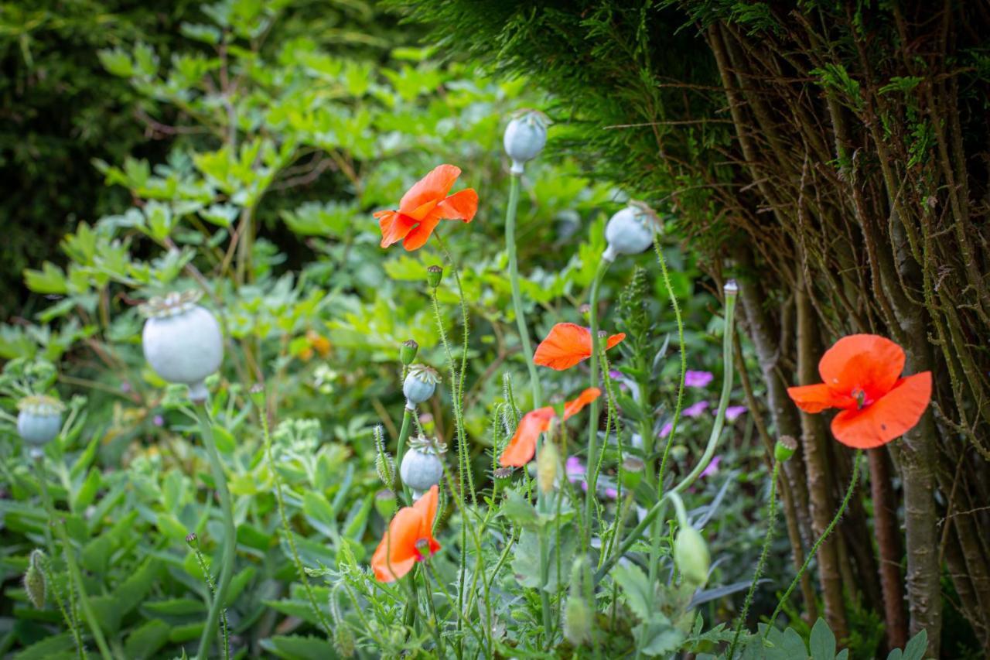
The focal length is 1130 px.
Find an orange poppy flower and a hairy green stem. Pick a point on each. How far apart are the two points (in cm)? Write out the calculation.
Orange poppy flower: at (866, 391), depth ≈ 62.6 cm
Hairy green stem: at (286, 524), depth ≈ 68.1 cm
Offset across the image ≈ 34.2 cm
Depth offset = 68.1 − 62.6 = 5.5 cm
Total distance = √(offset across the image² + depth offset²) = √(34.2² + 5.5²) = 34.6 cm
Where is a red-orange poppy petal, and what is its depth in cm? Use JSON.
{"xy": [885, 415], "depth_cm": 59.6}
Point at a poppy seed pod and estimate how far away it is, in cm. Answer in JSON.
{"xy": [182, 341], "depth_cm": 56.8}
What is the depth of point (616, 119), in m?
0.871
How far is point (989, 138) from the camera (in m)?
0.744
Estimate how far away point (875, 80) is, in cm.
69.8
